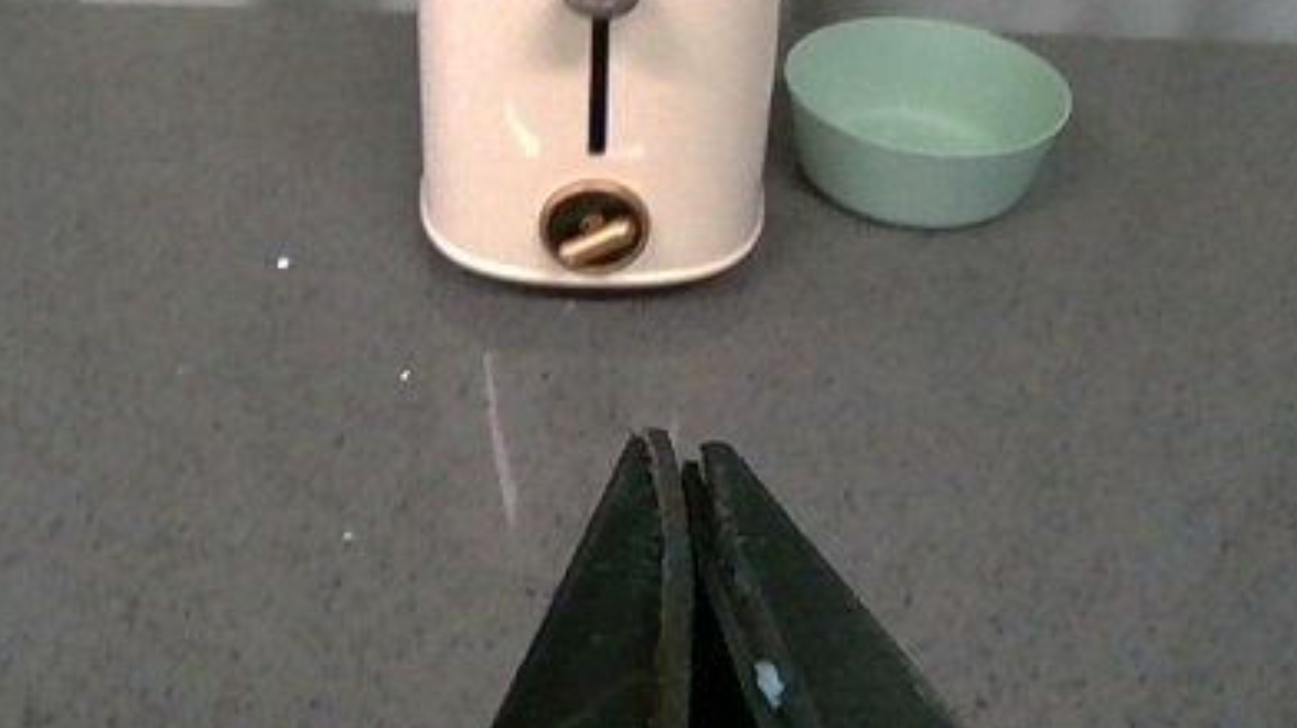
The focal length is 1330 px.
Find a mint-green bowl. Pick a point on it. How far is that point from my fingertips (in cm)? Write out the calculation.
Where the fingertips would meet: at (667, 485), depth: about 10.2 cm
Mint-green bowl: at (931, 120), depth: about 62.0 cm
Ahead = object depth - fingertip depth = 62.0 - 10.2 = 51.8 cm
Right of the fingertips: about 16.9 cm
Down from the fingertips: about -6.2 cm
Total distance = sqrt(ahead^2 + right^2 + down^2) = sqrt(51.8^2 + 16.9^2 + (-6.2)^2) = 54.8 cm
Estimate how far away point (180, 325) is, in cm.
49.4
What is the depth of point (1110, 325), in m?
0.501
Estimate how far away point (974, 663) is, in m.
0.370
